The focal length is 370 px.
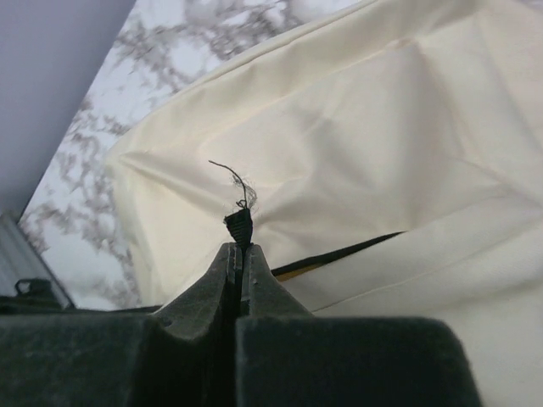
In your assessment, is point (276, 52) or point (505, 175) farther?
point (276, 52)

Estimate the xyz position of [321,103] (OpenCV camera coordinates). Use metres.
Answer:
(0.032, -0.065, 0.240)

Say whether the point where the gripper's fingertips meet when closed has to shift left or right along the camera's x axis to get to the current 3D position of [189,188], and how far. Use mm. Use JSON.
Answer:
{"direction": "left", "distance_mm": 44}

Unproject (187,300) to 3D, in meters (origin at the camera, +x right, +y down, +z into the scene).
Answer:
(-0.020, 0.023, 0.087)

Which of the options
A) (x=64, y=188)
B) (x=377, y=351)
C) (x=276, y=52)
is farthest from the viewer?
(x=64, y=188)

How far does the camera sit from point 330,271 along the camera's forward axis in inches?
7.09

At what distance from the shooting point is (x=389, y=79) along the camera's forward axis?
230 millimetres

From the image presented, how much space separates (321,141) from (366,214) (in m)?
0.053

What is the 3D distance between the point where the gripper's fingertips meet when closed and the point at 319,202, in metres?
0.063

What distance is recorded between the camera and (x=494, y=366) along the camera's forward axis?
0.180m

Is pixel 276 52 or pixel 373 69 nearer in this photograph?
pixel 373 69

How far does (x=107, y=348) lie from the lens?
1.24 inches

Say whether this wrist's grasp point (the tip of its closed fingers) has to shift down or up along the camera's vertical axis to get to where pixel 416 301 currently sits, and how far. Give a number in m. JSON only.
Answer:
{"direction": "down", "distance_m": 0.027}

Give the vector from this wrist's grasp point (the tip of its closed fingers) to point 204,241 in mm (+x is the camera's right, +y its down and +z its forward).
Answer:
(-31, 4, 80)

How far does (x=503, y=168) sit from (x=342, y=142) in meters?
0.088

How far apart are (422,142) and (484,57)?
70mm

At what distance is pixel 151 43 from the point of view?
528 mm

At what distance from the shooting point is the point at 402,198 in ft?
0.654

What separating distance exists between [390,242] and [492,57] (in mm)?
141

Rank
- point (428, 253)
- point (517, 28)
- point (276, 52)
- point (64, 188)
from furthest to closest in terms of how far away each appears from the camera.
1. point (64, 188)
2. point (276, 52)
3. point (517, 28)
4. point (428, 253)

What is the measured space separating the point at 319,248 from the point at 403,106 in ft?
0.336

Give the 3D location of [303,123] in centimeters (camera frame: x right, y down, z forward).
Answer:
(2.0, -5.1, 23.5)

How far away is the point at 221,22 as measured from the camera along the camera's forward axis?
0.459 metres

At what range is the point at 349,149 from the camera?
21.4 centimetres

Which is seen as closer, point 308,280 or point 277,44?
point 308,280

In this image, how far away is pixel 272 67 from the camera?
0.269m

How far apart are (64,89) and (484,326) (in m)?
0.681
